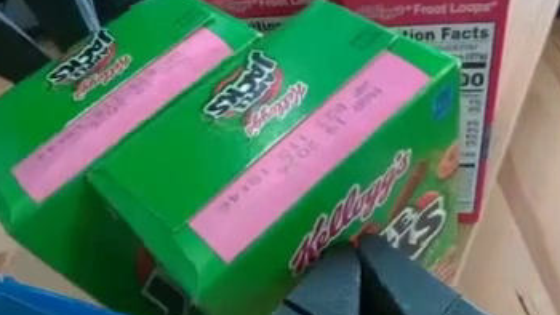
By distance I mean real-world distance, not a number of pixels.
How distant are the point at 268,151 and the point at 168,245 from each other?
0.081 ft

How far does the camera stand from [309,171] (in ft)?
0.301

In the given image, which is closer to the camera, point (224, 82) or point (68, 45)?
point (224, 82)

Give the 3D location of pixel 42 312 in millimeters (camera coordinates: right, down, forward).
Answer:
(-39, 26, 87)

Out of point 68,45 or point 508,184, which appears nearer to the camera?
point 68,45

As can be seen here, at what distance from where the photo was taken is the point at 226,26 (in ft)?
0.406

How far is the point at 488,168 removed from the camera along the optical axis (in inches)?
8.97

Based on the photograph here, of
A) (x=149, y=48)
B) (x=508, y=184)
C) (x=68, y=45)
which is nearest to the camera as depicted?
(x=149, y=48)

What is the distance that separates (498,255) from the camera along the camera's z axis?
25.0cm

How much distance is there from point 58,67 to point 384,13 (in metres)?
0.083

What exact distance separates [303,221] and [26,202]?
56mm

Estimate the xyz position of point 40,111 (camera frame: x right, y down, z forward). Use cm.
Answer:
(-5.4, -1.1, 12.1)

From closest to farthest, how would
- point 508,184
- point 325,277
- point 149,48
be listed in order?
point 325,277 < point 149,48 < point 508,184

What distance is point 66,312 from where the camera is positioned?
8.8 centimetres

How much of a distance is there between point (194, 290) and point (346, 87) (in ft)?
0.158

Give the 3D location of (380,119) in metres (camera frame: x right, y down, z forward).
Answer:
(0.019, -0.007, 0.096)

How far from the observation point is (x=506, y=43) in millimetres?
270

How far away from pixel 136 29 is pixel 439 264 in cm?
10.1

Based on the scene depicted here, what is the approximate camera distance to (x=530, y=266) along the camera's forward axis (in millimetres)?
243

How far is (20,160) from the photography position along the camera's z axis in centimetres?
11.2

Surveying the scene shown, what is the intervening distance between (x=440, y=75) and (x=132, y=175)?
63mm

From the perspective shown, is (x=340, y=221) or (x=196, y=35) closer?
(x=340, y=221)

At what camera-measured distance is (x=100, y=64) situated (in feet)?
0.414
